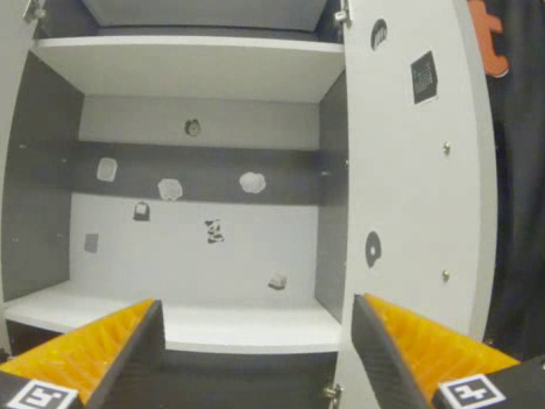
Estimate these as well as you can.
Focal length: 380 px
point (294, 51) z distance from camera (m): 0.503
point (368, 275) range from camera (m): 0.385
camera-to-point (382, 147) distance (m): 0.358
